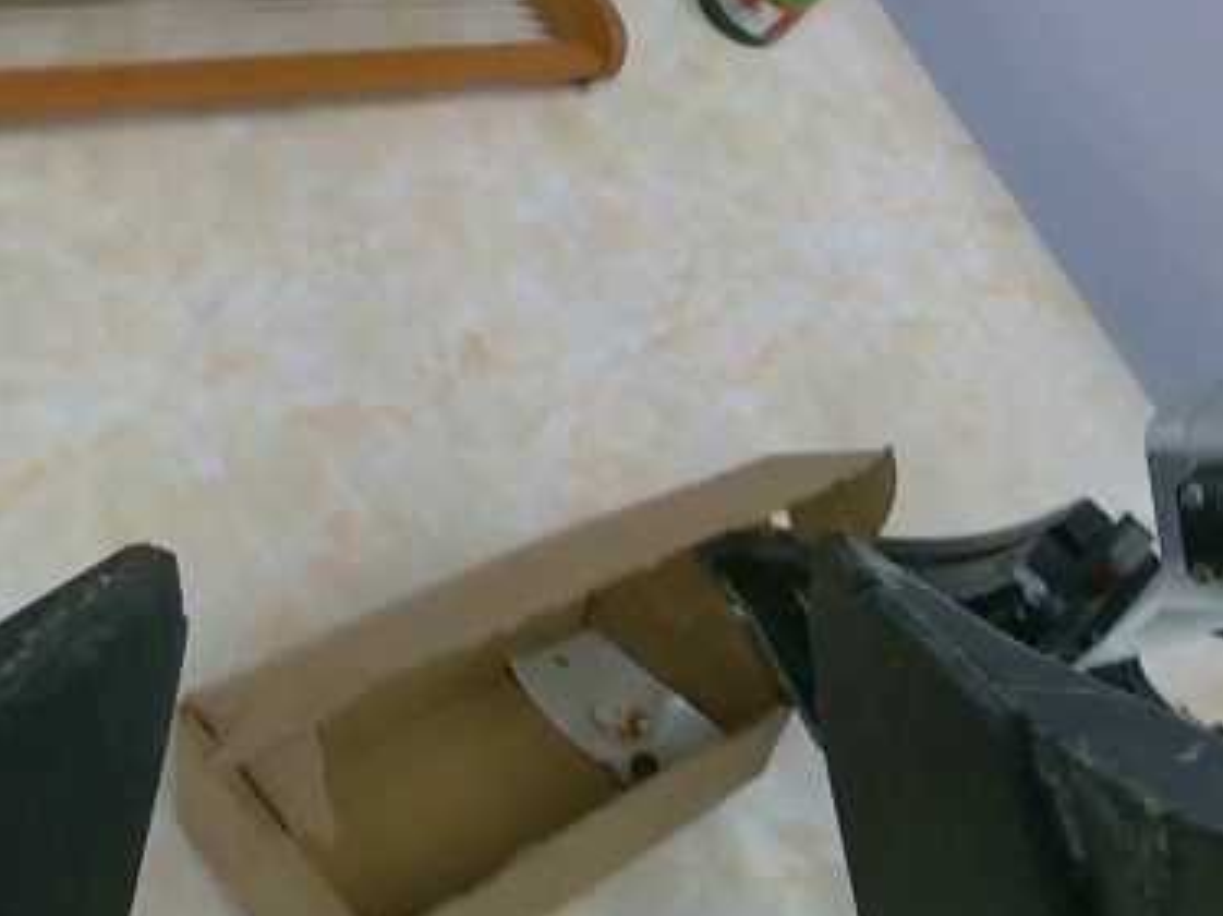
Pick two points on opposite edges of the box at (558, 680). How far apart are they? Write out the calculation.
Actual size ≈ 22.8 cm
Endpoints: (233, 895), (891, 461)
Size in the image = √((891 − 233)² + (895 − 461)²) = 788 px
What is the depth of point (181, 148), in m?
0.547
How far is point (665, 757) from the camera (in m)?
0.442
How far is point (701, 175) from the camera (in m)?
0.683
